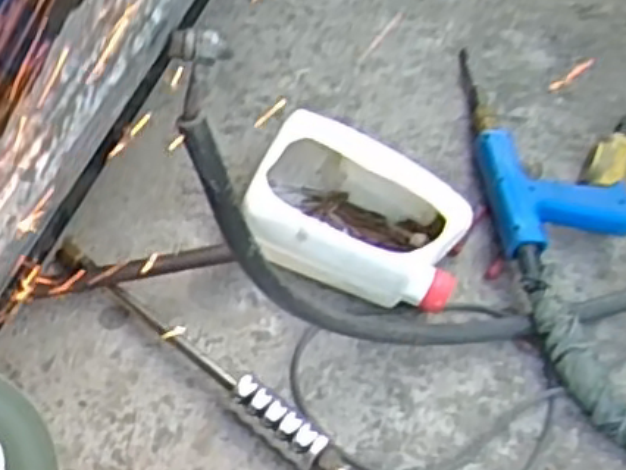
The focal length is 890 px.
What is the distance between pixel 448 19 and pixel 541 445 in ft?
1.969

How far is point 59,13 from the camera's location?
43.2 centimetres

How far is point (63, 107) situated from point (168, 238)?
1.735ft

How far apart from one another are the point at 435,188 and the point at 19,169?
25.63 inches

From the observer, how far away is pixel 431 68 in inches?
47.79

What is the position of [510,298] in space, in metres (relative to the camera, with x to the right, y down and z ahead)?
(0.213, 0.073, 1.026)

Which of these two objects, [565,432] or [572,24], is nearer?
[565,432]

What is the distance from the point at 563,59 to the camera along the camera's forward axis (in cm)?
126.3

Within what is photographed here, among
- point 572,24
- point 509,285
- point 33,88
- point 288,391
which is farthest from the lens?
point 572,24

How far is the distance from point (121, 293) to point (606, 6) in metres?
0.813

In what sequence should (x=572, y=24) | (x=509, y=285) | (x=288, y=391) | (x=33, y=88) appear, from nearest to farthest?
1. (x=33, y=88)
2. (x=288, y=391)
3. (x=509, y=285)
4. (x=572, y=24)

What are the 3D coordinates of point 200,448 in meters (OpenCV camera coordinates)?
(-0.110, 0.210, 0.860)

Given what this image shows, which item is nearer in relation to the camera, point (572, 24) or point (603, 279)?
point (603, 279)

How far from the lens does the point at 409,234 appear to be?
1015mm

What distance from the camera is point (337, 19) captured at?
1231 millimetres

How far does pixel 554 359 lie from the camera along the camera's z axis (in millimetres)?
963

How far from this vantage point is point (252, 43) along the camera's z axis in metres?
1.185

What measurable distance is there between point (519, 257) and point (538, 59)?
0.356 m

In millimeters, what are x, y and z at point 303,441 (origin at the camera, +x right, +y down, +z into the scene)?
(-9, 196, 842)

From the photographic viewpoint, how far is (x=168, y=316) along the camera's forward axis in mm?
930

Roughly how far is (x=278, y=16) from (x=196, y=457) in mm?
621

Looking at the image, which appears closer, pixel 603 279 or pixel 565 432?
pixel 565 432

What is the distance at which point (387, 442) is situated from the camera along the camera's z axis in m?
0.906
